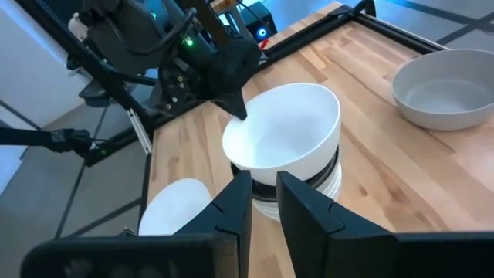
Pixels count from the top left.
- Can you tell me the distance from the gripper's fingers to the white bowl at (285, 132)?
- 262 mm
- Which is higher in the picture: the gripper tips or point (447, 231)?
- the gripper tips
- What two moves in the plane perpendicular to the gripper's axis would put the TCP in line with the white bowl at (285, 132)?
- right by 48 mm; down by 66 mm
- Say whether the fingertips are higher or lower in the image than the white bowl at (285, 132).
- lower
